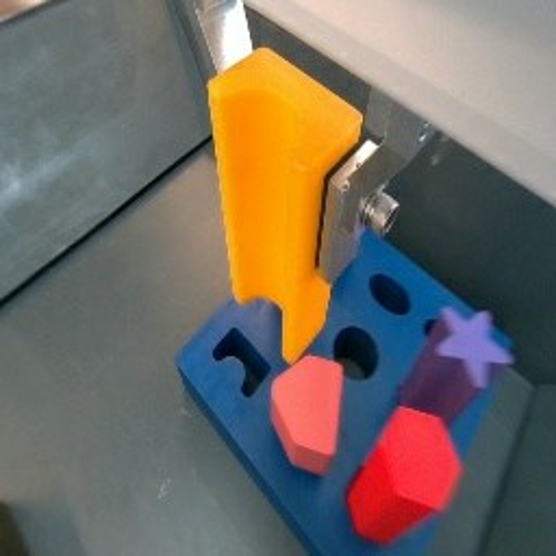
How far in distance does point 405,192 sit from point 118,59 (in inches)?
16.19

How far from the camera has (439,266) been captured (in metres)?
0.39

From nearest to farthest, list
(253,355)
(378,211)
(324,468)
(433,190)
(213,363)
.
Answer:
(378,211) → (324,468) → (213,363) → (253,355) → (433,190)

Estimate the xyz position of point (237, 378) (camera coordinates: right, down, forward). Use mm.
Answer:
(-30, 68, 306)

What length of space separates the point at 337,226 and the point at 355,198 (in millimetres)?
10

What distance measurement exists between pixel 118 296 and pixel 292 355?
303mm

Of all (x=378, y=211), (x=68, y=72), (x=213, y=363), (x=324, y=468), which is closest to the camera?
(x=378, y=211)

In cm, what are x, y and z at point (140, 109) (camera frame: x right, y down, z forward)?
(-19.0, -18.3, 48.7)

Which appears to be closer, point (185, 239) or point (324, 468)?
point (324, 468)

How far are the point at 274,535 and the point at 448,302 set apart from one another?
23.8cm

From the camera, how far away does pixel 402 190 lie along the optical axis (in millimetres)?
387

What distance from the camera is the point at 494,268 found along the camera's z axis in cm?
34.3

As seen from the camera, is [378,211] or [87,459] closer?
[378,211]

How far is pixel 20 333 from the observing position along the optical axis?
0.38 m

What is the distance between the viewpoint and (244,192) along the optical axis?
0.470ft

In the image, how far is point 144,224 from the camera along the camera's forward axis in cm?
46.0

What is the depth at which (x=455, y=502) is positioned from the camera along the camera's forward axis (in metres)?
0.31

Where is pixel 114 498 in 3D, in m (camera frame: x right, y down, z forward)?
(-0.144, 0.151, 0.306)

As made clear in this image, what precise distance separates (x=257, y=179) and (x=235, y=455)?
0.24 meters

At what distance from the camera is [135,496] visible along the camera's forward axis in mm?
307

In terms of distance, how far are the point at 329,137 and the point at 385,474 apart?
14.3cm

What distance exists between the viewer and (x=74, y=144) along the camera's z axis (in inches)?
17.38

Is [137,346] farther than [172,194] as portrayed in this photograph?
No
